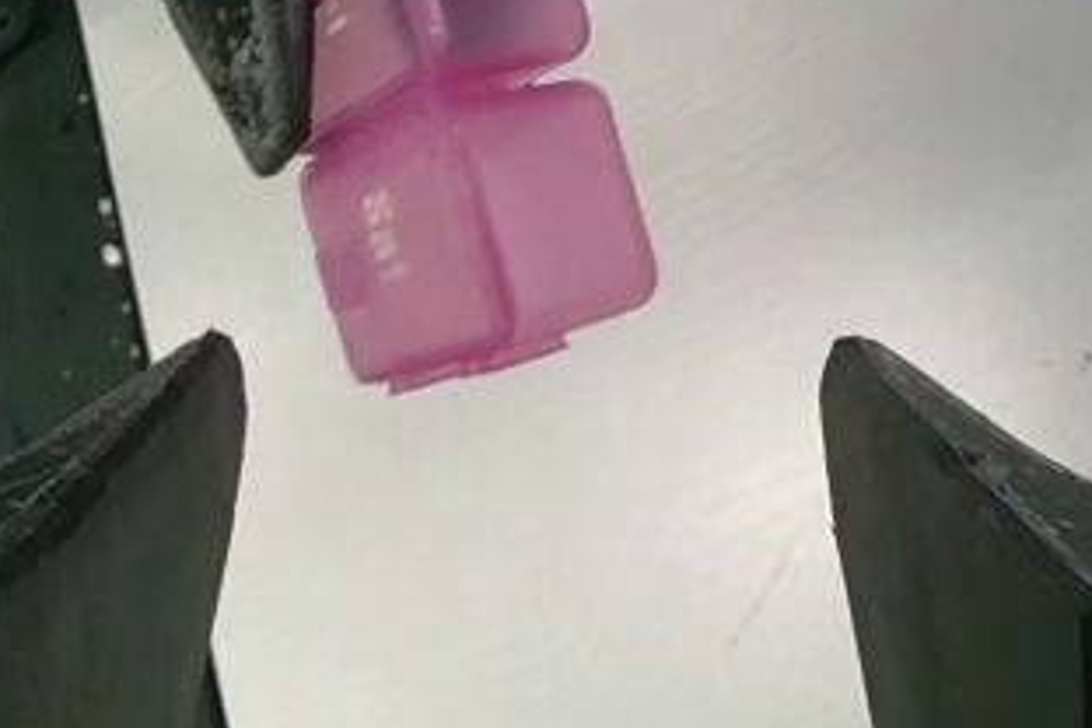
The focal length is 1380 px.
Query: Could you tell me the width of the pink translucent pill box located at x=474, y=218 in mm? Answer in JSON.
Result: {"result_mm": 37}
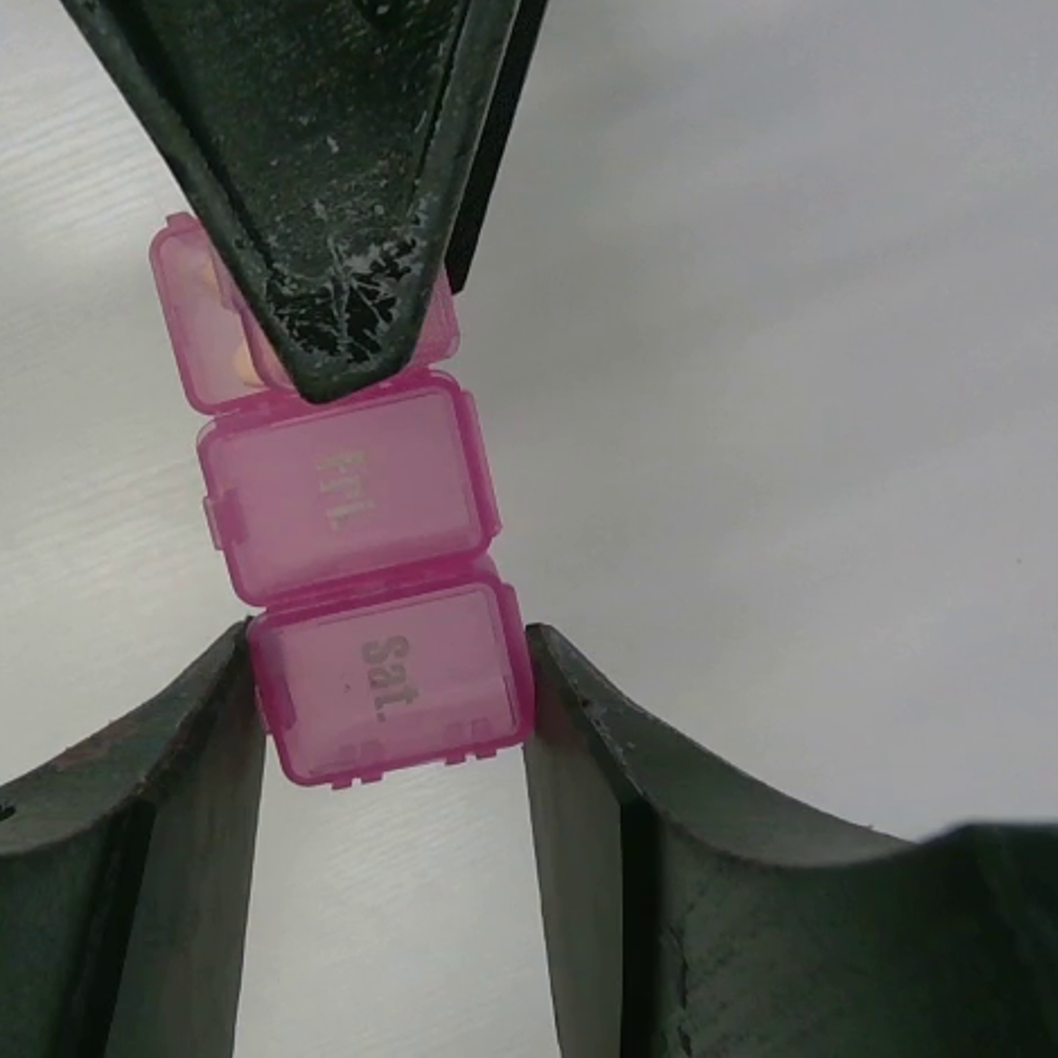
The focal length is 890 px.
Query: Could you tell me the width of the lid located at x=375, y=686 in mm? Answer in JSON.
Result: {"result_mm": 25}
